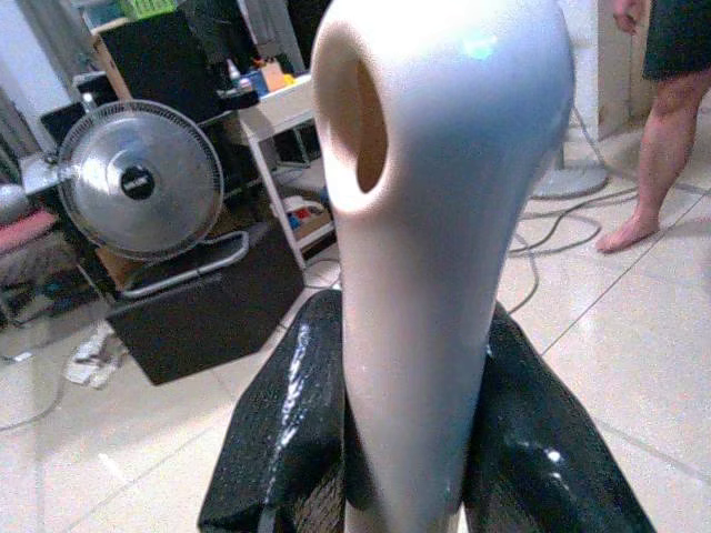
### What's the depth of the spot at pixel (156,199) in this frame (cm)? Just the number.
117.4

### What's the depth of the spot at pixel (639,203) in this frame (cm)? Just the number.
129.6

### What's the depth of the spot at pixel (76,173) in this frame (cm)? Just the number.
114.6

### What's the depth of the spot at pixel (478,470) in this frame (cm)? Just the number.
6.3

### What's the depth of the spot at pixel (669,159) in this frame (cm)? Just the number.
120.1

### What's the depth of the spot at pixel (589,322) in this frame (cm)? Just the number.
110.6

